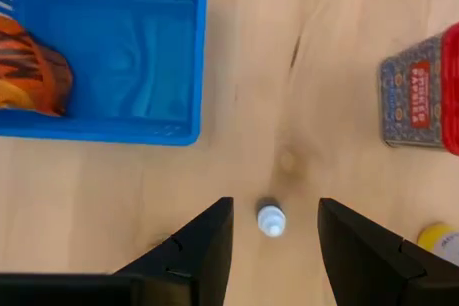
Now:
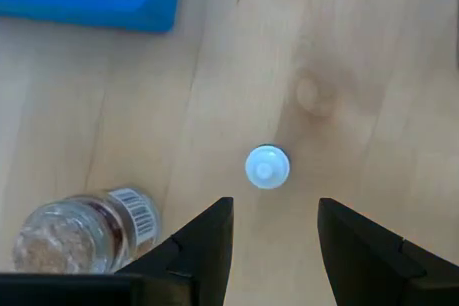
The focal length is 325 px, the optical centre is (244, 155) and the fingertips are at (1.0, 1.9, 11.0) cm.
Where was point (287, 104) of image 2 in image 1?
[275, 170]
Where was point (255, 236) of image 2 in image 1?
[263, 271]
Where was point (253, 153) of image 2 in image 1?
[261, 214]
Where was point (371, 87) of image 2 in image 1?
[329, 153]
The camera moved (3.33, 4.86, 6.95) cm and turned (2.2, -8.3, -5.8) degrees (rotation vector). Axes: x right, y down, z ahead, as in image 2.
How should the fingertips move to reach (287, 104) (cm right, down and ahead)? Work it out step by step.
In image 1: (275, 170)
Lens distortion: small
Without the rotation = (275, 170) rotated by (-2.2, 8.3, 5.8) degrees = (321, 189)
Shift in y = 189 − 104 = 85 px
Pixels from centre = 189 − 155 = 34 px
Depth = (focal length × move down − pixels from centre × move ahead) / shift = (325 × 4.86 − 34 × 6.95) / 85 = (1579.5 − 236.3) / 85 = 1343.2 / 85 = 15.8 cm
Right of the camera = (x − centre x) × depth / focal length = (287 − 244) × 15.8 / 325 = 2.1 cm
Down from the camera = (y − centre y) × depth / focal length = (104 − 155) × 15.8 / 325 = -2.5 cm
Offset = (right, down, depth) − fingertips = (2.1, -2.5, 15.8) − (1.0, 1.9, 11.0) = (1.1, -4.4, 4.8) cm
Between the fingers? no
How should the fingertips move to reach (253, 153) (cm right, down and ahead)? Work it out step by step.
In image 1: (261, 214)
Lens distortion: small
Without the rotation = (261, 214) rotated by (-2.2, 8.3, 5.8) degrees = (302, 232)
Shift in y = 232 − 153 = 79 px
Pixels from centre = 232 − 155 = 77 px
Depth = (focal length × move down − pixels from centre × move ahead) / shift = (325 × 4.86 − 77 × 6.95) / 79 = (1579.5 − 535.15) / 79 = 1044.35 / 79 = 13.2 cm
Right of the camera = (x − centre x) × depth / focal length = (253 − 244) × 13.2 / 325 = 0.4 cm
Down from the camera = (y − centre y) × depth / focal length = (153 − 155) × 13.2 / 325 = -0.1 cm
Offset = (right, down, depth) − fingertips = (0.4, -0.1, 13.2) − (1.0, 1.9, 11.0) = (-0.6, -2.0, 2.2) cm
Between the fingers? no
